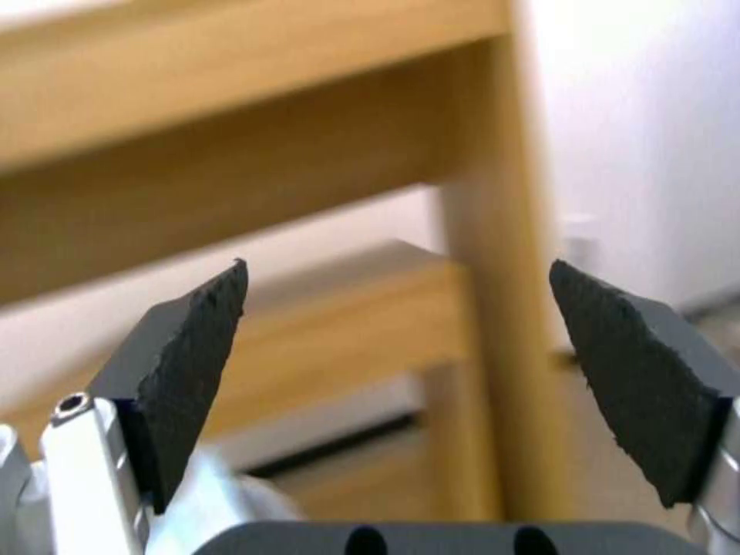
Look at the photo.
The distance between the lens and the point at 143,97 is 39 centimeters.
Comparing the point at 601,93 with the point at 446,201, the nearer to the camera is the point at 446,201.
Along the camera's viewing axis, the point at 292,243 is 107 centimeters out.
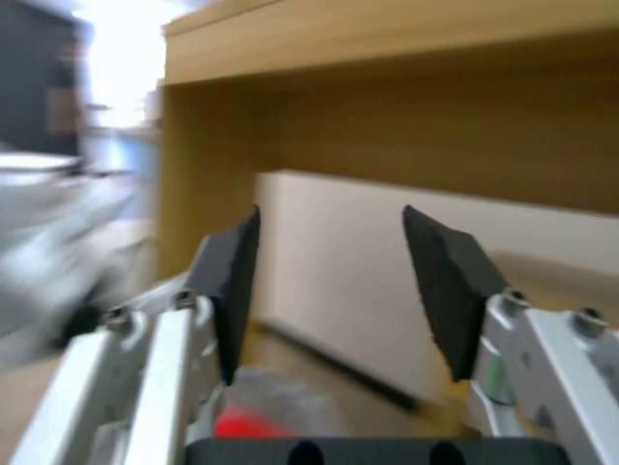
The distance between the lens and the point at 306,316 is 132 centimeters.
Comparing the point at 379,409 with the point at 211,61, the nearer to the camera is the point at 211,61.
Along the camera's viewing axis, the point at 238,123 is 88 centimeters out.
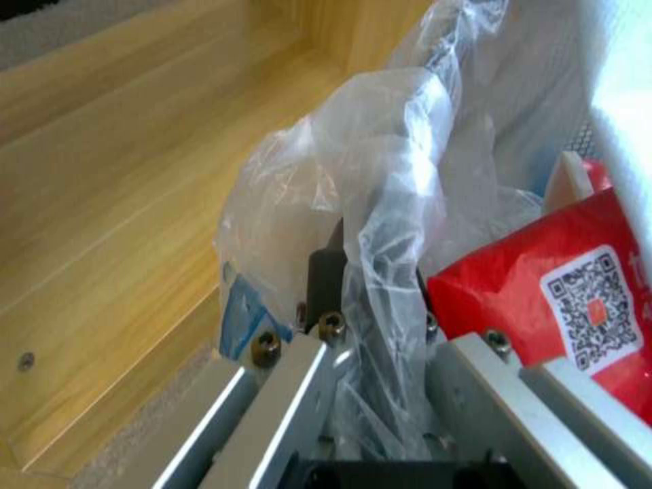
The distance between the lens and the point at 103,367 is 33 centimeters.
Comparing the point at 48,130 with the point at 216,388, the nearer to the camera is the point at 216,388.
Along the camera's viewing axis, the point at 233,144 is 47 centimeters out.
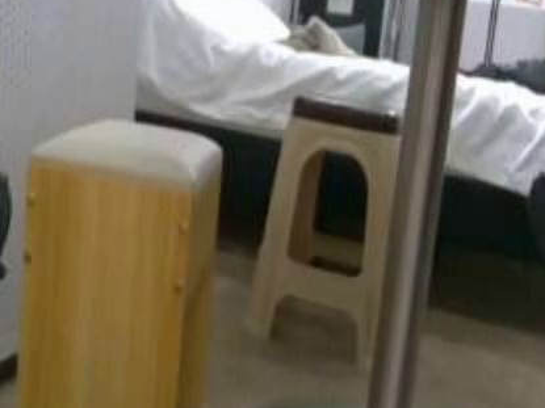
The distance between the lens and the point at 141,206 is 85 centimeters.
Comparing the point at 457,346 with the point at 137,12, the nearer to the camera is the point at 137,12.
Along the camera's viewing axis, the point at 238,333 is 160 centimeters out.
